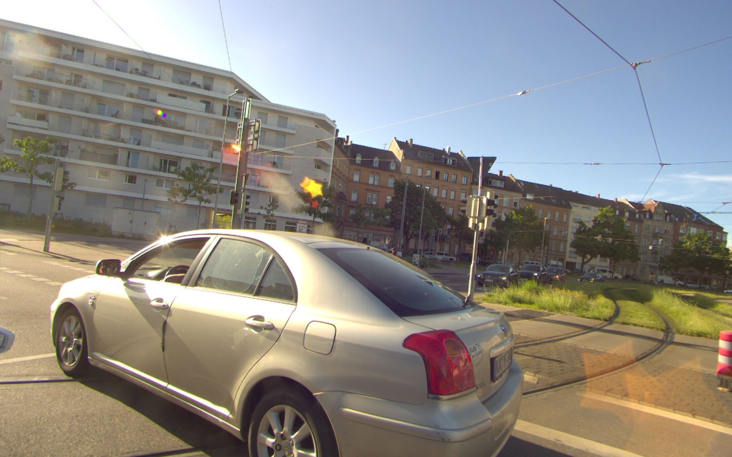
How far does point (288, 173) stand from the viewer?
52.1 metres

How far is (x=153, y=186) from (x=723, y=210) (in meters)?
56.8

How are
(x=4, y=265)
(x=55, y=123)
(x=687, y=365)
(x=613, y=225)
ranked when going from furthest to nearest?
(x=613, y=225), (x=55, y=123), (x=4, y=265), (x=687, y=365)

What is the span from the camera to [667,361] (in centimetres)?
663

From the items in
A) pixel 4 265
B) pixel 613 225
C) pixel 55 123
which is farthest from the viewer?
pixel 613 225

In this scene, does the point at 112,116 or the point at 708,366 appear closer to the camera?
the point at 708,366

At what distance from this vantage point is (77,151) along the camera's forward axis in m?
45.1

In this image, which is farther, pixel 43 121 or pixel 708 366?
pixel 43 121

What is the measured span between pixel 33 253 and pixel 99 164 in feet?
123

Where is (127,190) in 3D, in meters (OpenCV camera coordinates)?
(-29.96, -5.73, 47.00)

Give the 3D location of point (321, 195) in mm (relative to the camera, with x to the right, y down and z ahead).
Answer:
(-3680, -3276, 29883)

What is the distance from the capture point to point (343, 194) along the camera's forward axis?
2691 inches

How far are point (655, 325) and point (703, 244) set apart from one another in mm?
86501

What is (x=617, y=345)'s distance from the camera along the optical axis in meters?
7.50

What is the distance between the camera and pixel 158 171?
48.7 meters

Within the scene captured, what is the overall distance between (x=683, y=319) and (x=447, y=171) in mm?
66026

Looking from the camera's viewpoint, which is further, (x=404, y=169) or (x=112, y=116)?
(x=404, y=169)

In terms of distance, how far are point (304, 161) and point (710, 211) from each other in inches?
1714

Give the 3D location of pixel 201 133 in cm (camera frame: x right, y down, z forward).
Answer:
(-2159, -1315, 4884)

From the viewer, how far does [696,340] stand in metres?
9.54

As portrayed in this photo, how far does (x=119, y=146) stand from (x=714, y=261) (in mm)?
104075

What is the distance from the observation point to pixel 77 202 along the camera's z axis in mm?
45883

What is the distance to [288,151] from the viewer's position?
5254 cm
